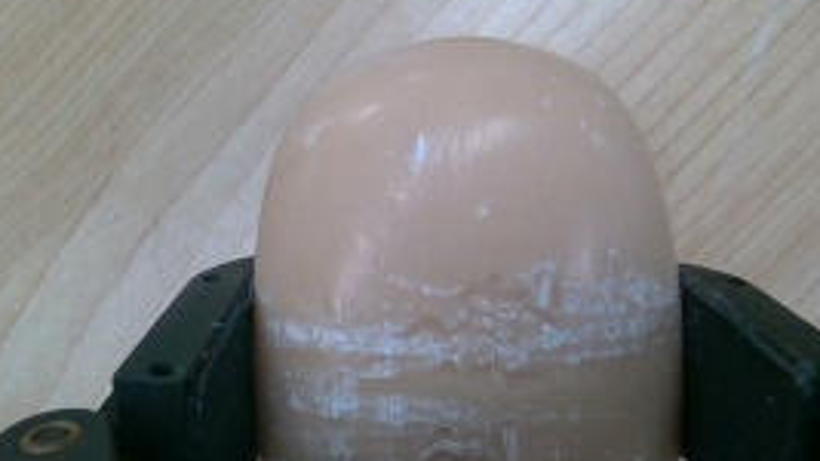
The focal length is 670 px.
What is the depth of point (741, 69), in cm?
13.2
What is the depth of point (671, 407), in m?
0.078
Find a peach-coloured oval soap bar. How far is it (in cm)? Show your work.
Pixel: (471, 308)
Endpoints: (259, 353), (677, 353)
Apparent size = 677 - 259 = 418 px
Physical size ≈ 4.8 cm
Distance = focal length × physical size / apparent size = 670 × 4.8 / 418 = 7.7 cm
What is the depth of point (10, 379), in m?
0.140
